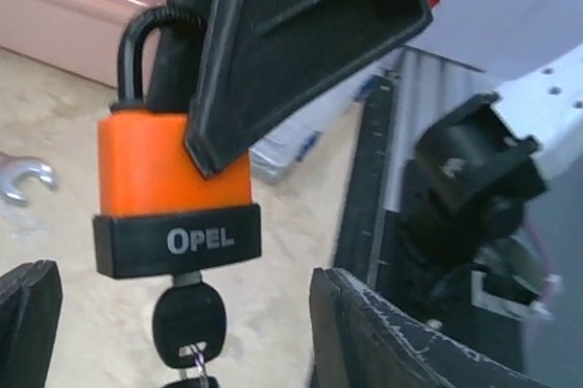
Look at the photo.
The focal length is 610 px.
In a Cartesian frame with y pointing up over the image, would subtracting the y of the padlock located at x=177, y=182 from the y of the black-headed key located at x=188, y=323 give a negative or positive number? negative
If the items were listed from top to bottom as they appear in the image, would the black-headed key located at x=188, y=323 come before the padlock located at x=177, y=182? no
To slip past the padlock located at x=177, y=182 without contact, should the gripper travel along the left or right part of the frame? right
